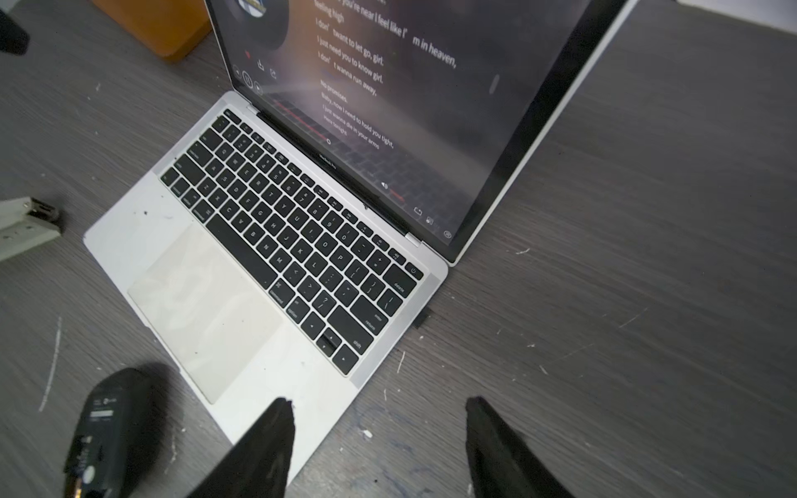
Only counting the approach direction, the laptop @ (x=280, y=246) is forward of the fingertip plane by 0.17 m.
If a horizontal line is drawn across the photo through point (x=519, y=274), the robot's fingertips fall below it.
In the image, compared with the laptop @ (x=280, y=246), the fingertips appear lower.
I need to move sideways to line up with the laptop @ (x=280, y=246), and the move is 0.10 m to the left.
